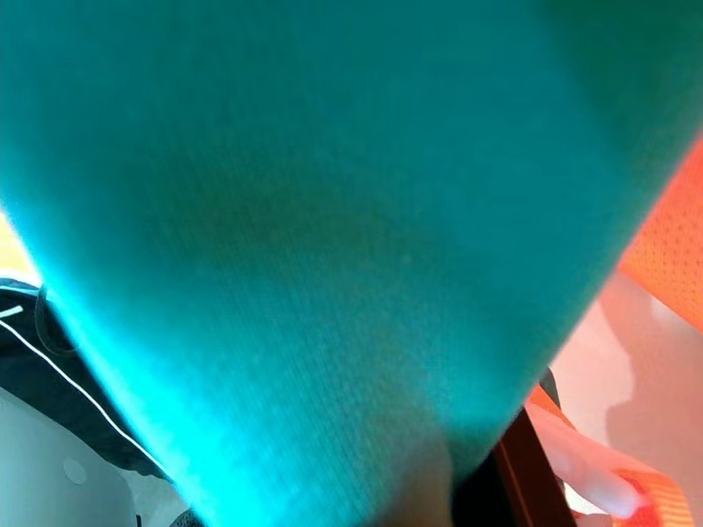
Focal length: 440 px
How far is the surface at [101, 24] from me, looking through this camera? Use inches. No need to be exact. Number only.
2
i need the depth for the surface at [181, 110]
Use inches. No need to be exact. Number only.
2
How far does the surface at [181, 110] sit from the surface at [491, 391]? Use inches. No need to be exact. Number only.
2
